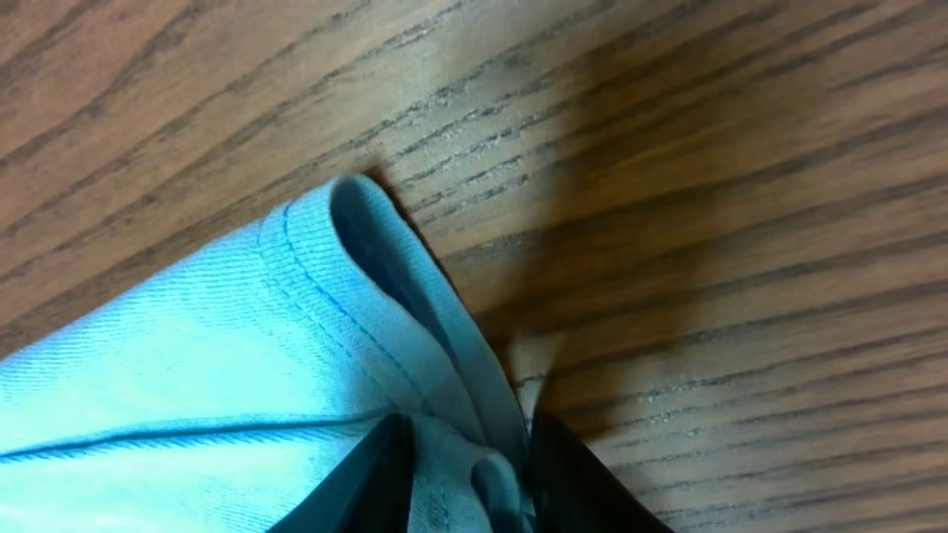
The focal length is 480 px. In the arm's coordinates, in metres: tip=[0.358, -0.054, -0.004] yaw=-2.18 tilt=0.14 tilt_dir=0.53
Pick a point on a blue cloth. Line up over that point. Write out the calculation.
Blue cloth: at (193, 404)
Spot straight below the gripper: (468, 440)
Error right in the image ~ -0.060 m
Error up in the image ~ 0.002 m
Image right, in the arm's axes = (cos(yaw), sin(yaw)) = (cos(-2.18), sin(-2.18)) = (-0.572, -0.820)
Image up, in the arm's axes = (-sin(yaw), cos(yaw)) = (0.820, -0.572)
Move = error right * image right + error up * image up = -0.060 * (-0.572, -0.820) + 0.002 * (0.820, -0.572) = (0.036, 0.048) m
Target = tip + move = (0.358, -0.054) + (0.036, 0.048) = (0.394, -0.006) m
Length of the move = sqrt(0.036**2 + 0.048**2) = 0.060 m
Already lined up (within 0.02 m)? 0.060 >= 0.02, so no
